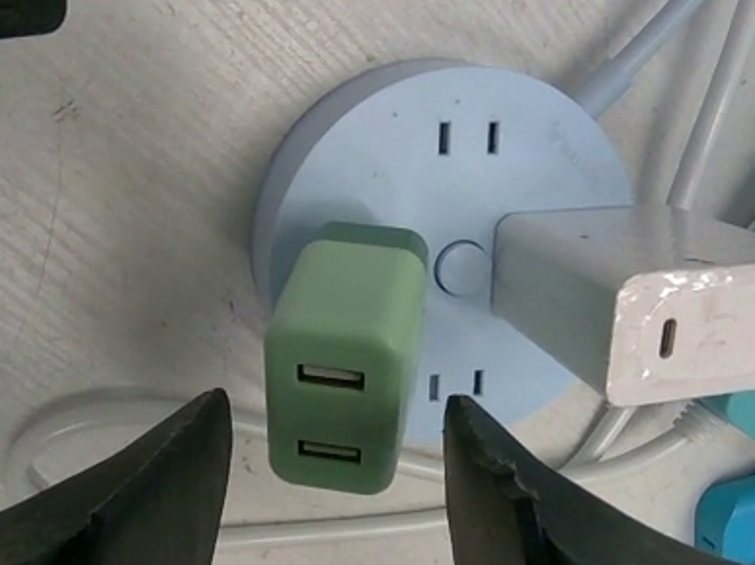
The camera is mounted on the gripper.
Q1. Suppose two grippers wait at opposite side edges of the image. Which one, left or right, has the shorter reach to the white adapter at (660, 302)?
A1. right

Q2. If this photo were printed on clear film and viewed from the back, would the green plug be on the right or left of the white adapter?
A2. right

